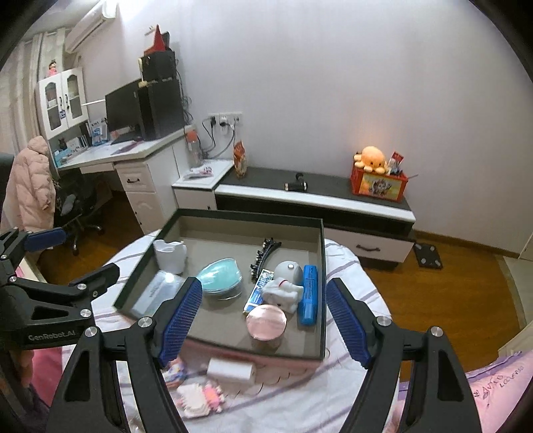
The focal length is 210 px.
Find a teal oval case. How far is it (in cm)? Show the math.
Position in the image: (222, 276)
Edge pixels: (213, 262), (228, 299)
Size in the image = sqrt((228 - 213)^2 + (299 - 262)^2) = 40 px
Real size ≈ 6.0 cm
Distance = focal length * real size / size in the image = 210 * 6.0 / 40 = 31.5 cm
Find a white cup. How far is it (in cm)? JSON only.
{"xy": [170, 255], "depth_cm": 30.3}
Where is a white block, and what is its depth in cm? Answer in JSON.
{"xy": [230, 370], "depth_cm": 18.5}
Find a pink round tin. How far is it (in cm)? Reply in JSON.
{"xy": [266, 321], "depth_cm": 21.3}
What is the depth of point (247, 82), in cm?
103.5
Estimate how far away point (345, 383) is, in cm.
18.6
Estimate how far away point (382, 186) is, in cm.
102.4
